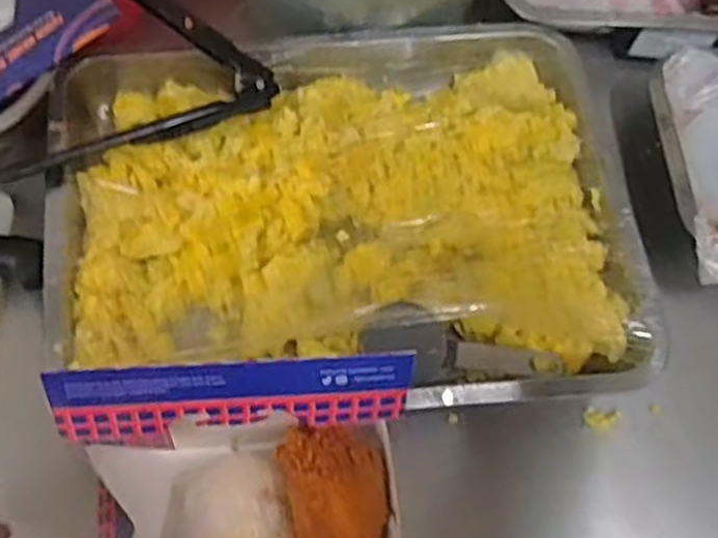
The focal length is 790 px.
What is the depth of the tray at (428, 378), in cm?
55.8
